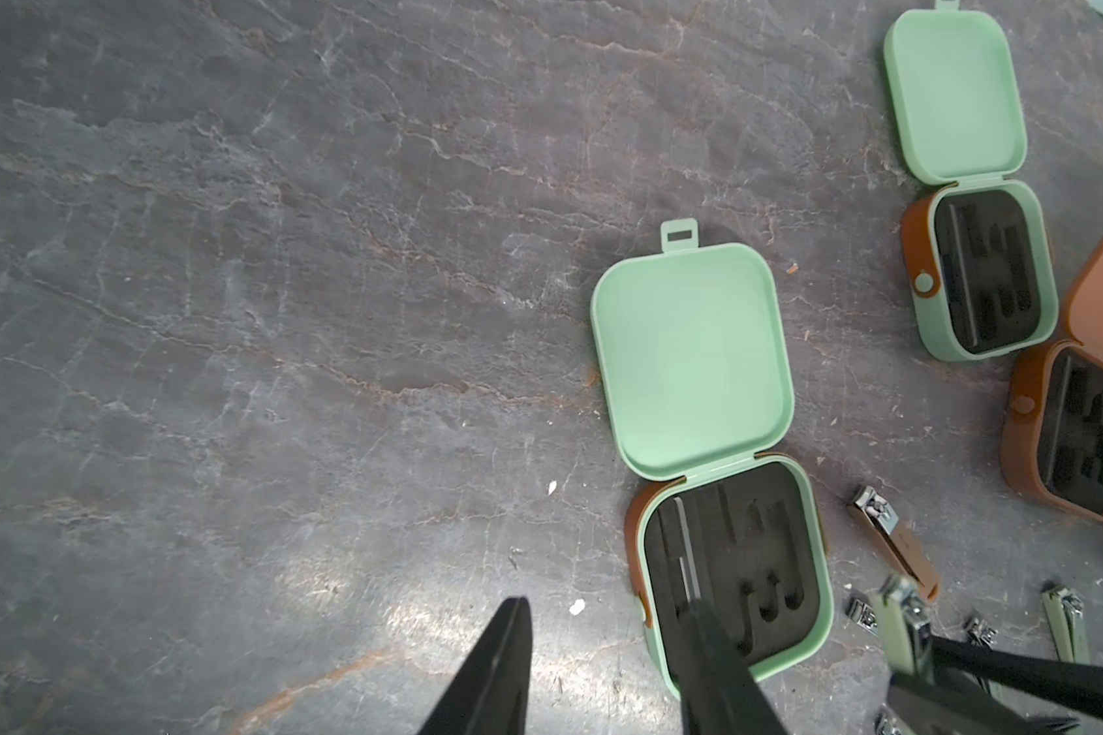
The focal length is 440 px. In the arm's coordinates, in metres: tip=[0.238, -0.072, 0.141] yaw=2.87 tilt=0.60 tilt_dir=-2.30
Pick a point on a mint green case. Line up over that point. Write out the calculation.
Mint green case: pixel (684, 305)
Spot straight below the gripper: (524, 500)
Offset right in the image ≈ 0.081 m
Offset up in the image ≈ 0.094 m
Image right, in the arm's axes = (cos(yaw), sin(yaw)) = (cos(2.87), sin(2.87)) = (-0.963, 0.268)
Image up, in the arm's axes = (-sin(yaw), cos(yaw)) = (-0.268, -0.963)
Move = offset right × image right + offset up × image up = 0.081 × (-0.963, 0.268) + 0.094 × (-0.268, -0.963) = (-0.103, -0.069) m
Target = tip + move = (0.238, -0.072) + (-0.103, -0.069) = (0.135, -0.141) m
Distance to move = √((-0.103)² + (-0.069)²) = 0.124 m
Lined up before the move (within 0.02 m)? 0.124 ≥ 0.02, so no
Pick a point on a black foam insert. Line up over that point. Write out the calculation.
Black foam insert: pixel (981, 221)
Spot straight below the gripper: (524, 500)
Offset right in the image ≈ 0.306 m
Offset up in the image ≈ 0.162 m
Image right, in the arm's axes = (cos(yaw), sin(yaw)) = (cos(2.87), sin(2.87)) = (-0.963, 0.268)
Image up, in the arm's axes = (-sin(yaw), cos(yaw)) = (-0.268, -0.963)
Move = offset right × image right + offset up × image up = 0.306 × (-0.963, 0.268) + 0.162 × (-0.268, -0.963) = (-0.338, -0.074) m
Target = tip + move = (0.238, -0.072) + (-0.338, -0.074) = (-0.100, -0.146) m
Distance to move = √((-0.338)² + (-0.074)²) = 0.346 m
Lined up before the move (within 0.02 m)? 0.346 ≥ 0.02, so no
